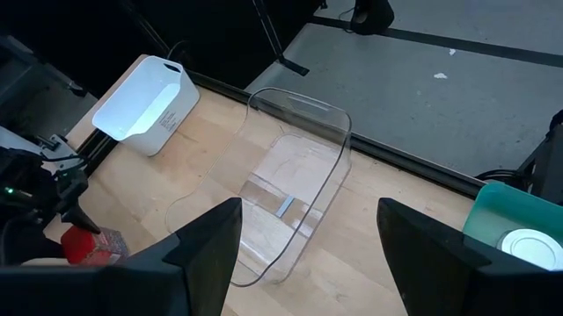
The straight-line distance between the gripper tips and the white-capped jar seen at <528, 246> is 25 centimeters.
